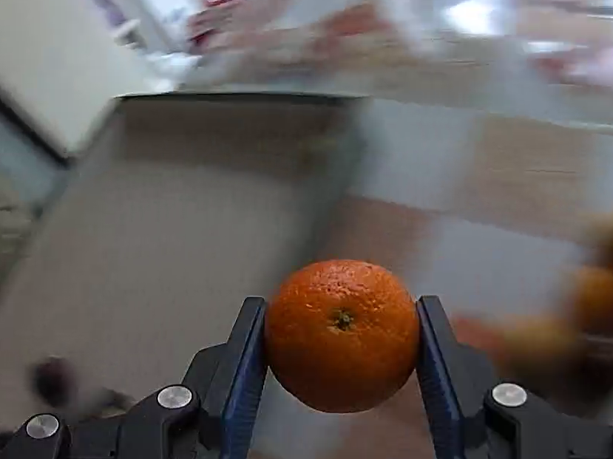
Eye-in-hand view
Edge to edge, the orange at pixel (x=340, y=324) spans 1.4 inches.
